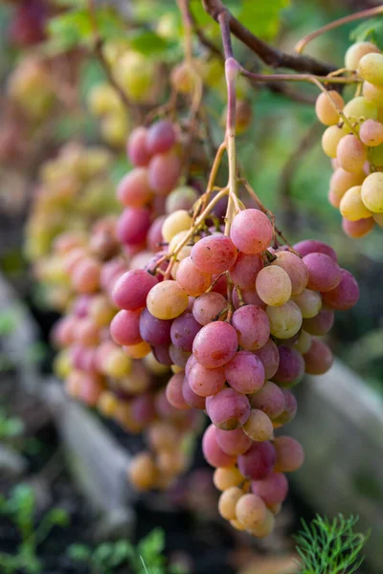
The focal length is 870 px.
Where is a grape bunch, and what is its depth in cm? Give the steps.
Position in the image: (236, 343)
Opposite edges: (219, 226), (262, 536)
Size in pixels = √((262 - 219)² + (536 - 226)²) = 313 px
Physical size ≈ 15.5 cm
Depth = focal length × physical size / size in pixels = 870 × 15.5 / 313 = 43.1 cm
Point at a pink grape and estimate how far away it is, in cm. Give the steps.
Position in the image: (133, 289)
Opposite edges: (117, 305), (149, 274)
Size in pixels = √((149 - 117)² + (305 - 274)²) = 45 px
Physical size ≈ 2.3 cm
Depth = focal length × physical size / size in pixels = 870 × 2.3 / 45 = 44.5 cm
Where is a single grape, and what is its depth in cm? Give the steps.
Position in the image: (214, 253)
Opposite edges: (191, 258), (236, 250)
Size in pixels = √((236 - 191)² + (258 - 250)²) = 46 px
Physical size ≈ 2.1 cm
Depth = focal length × physical size / size in pixels = 870 × 2.1 / 46 = 39.7 cm
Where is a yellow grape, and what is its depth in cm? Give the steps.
Position in the image: (167, 299)
Opposite edges: (146, 303), (188, 297)
Size in pixels = √((188 - 146)² + (303 - 297)²) = 42 px
Physical size ≈ 2.0 cm
Depth = focal length × physical size / size in pixels = 870 × 2.0 / 42 = 41.4 cm
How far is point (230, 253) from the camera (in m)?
0.413
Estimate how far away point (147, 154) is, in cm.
57.3
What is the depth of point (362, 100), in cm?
45.1
